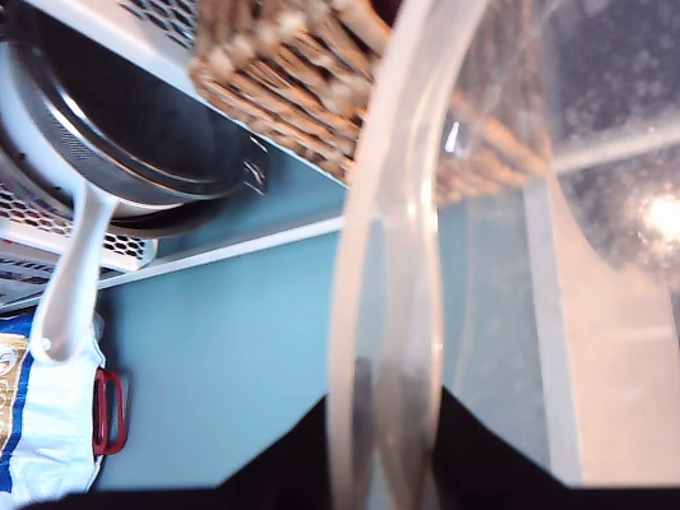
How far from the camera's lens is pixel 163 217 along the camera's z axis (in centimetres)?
53.7

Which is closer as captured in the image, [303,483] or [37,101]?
[303,483]

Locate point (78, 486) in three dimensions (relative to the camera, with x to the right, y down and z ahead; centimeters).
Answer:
(-30.6, 27.3, 70.1)

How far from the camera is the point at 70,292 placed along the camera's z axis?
417 millimetres

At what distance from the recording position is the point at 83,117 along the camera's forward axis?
1.388ft

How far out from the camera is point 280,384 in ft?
1.874

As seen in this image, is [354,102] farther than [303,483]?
Yes

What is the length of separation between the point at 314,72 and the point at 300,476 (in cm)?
20.7

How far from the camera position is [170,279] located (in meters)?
0.747

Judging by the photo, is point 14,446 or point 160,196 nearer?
point 160,196

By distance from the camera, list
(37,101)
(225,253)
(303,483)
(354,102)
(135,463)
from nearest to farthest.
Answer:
(303,483), (354,102), (37,101), (225,253), (135,463)

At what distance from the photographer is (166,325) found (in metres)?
0.726

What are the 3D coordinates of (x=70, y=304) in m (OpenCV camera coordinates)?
(-0.186, 0.034, 0.414)

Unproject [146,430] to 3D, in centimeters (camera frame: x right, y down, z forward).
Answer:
(-22.6, 20.6, 69.3)

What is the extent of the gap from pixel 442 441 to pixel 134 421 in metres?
0.695

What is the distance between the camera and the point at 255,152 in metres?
0.569

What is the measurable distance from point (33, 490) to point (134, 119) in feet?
1.631

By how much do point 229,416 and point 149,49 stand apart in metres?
0.424

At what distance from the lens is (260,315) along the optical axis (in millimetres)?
615

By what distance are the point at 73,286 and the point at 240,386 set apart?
23.8 cm

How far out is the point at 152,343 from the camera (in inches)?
28.94

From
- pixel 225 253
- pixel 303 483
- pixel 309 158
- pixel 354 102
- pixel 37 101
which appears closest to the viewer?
pixel 303 483

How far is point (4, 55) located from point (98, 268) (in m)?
0.162
